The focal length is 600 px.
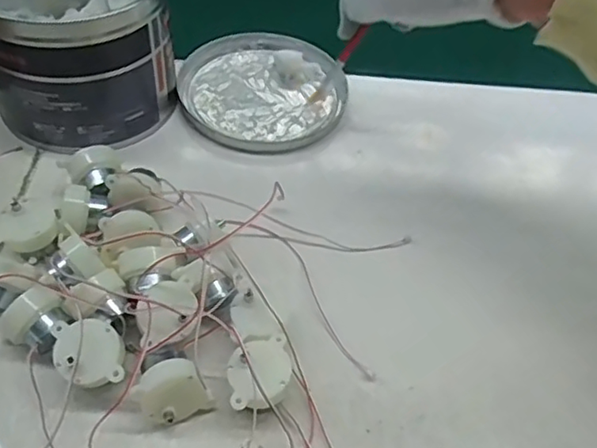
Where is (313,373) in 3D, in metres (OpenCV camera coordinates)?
(0.008, 0.082, 0.329)

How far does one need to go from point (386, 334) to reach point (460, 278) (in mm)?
66

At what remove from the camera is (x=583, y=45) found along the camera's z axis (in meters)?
0.287

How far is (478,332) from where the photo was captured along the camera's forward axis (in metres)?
0.351

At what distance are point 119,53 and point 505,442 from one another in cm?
32.9

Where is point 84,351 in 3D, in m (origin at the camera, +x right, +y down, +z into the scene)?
(-0.105, 0.062, 0.295)

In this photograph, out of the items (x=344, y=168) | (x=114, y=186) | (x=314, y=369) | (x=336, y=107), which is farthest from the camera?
(x=336, y=107)

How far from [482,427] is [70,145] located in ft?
1.029

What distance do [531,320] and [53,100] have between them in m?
0.326

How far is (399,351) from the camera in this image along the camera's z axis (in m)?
0.340

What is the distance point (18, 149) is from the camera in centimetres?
41.8

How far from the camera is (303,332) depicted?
342 millimetres

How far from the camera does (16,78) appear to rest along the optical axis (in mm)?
379

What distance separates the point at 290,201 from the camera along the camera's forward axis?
40.4 centimetres

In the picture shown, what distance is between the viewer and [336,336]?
34.3 cm

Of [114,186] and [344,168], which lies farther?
[344,168]

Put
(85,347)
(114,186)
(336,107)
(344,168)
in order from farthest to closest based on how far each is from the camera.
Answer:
(336,107), (344,168), (114,186), (85,347)

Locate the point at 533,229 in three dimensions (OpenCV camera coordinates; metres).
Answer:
(0.158, 0.003, 0.406)

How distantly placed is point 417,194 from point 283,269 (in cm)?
11.5

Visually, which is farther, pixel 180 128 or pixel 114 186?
pixel 180 128

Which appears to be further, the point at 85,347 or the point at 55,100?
the point at 55,100

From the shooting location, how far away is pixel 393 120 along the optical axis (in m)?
0.465

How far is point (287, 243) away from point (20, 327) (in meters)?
0.160
